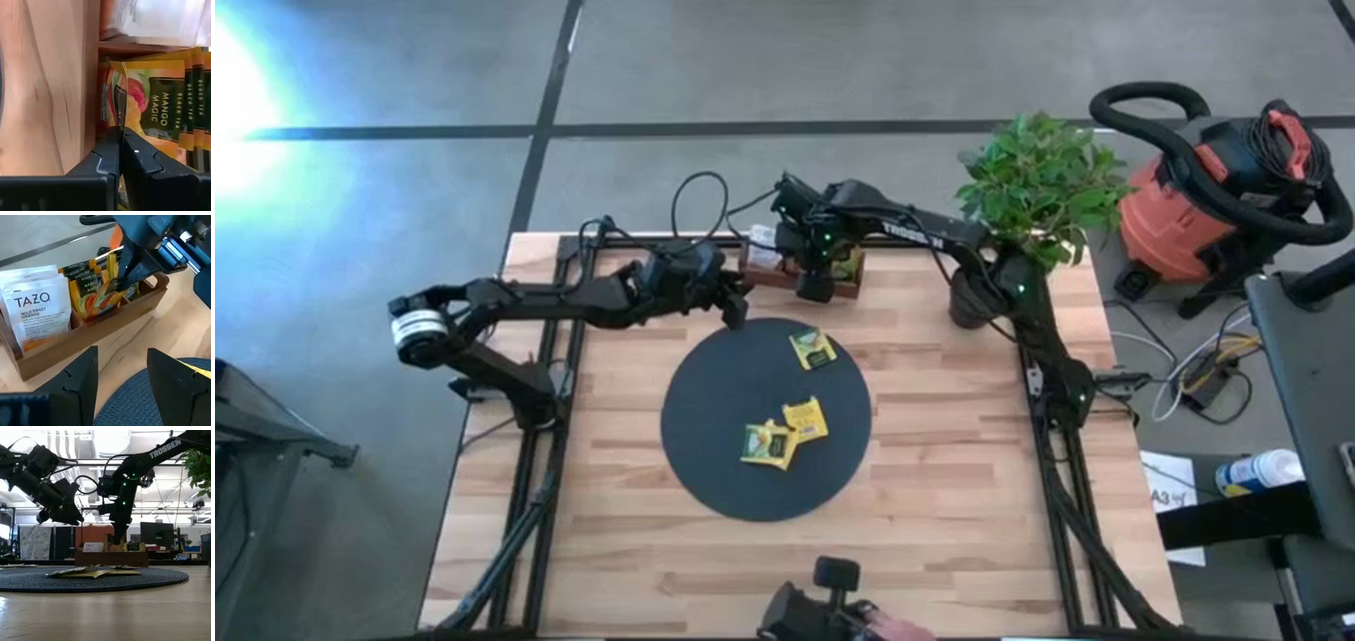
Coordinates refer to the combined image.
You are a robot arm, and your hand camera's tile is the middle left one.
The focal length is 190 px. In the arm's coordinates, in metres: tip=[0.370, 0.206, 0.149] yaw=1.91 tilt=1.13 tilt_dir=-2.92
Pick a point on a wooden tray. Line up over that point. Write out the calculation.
Wooden tray: pixel (95, 334)
Spot straight below the gripper: (88, 423)
Error right in the picture ~ -0.002 m
Error up in the picture ~ 0.103 m
Picture right, in the arm's axes = (cos(yaw), sin(yaw)) = (cos(1.91), sin(1.91)) = (-0.333, 0.943)
Picture up, in the arm's axes = (-sin(yaw), cos(yaw)) = (-0.943, -0.333)
Move = error right * picture right + error up * picture up = -0.002 * (-0.333, 0.943) + 0.103 * (-0.943, -0.333) = (-0.096, -0.036) m
Goal = tip + move = (0.370, 0.206) + (-0.096, -0.036) = (0.274, 0.170) m
Distance to move = sqrt((-0.096)**2 + (-0.036)**2) = 0.103 m
Already lined up (within 0.02 m)? 0.103 >= 0.02, so no
